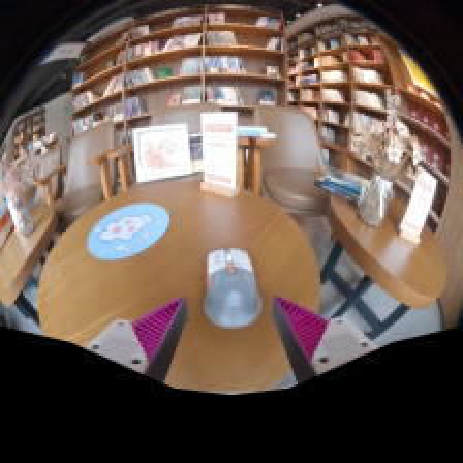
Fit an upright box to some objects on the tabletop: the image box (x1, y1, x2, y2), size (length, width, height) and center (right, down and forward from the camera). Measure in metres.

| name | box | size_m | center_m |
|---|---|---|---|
| gray computer mouse | [205, 248, 263, 329] | [0.117, 0.068, 0.043] | [-0.004, 0.067, 0.228] |

